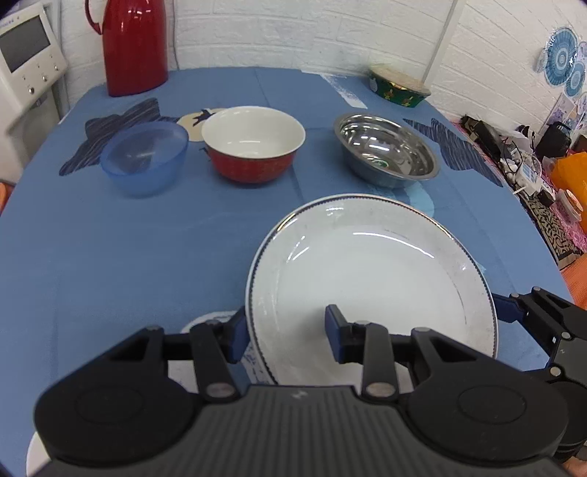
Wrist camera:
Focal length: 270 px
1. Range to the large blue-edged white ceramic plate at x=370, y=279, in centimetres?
Roughly 18.5 cm.
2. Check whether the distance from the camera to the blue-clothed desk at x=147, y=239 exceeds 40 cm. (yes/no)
No.
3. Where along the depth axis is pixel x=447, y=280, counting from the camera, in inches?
The depth is 7.5 in.
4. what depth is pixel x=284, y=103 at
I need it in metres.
0.431 m from the camera.
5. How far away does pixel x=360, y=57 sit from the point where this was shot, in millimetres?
Approximately 574 mm.
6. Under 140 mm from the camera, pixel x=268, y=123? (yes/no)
No.
